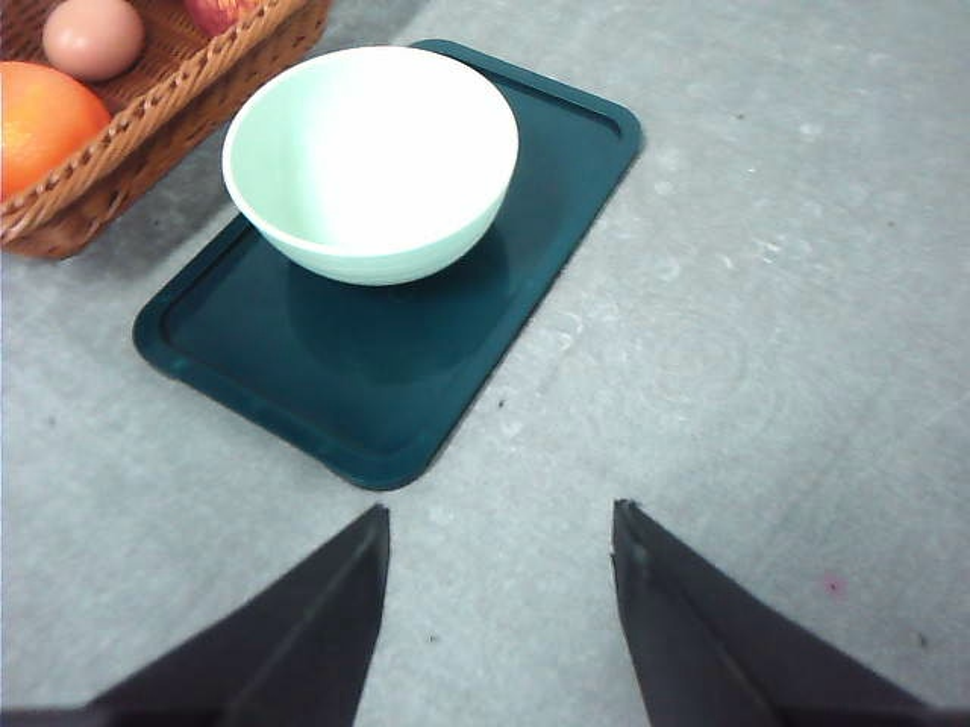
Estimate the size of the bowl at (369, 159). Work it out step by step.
Real size ≈ 13.1 cm
Edges: (235, 116), (501, 204)
Size in the image = sqrt((501 - 235)^2 + (204 - 116)^2) = 280 px
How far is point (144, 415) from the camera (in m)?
0.318
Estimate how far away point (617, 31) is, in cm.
45.4
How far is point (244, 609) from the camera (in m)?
0.086
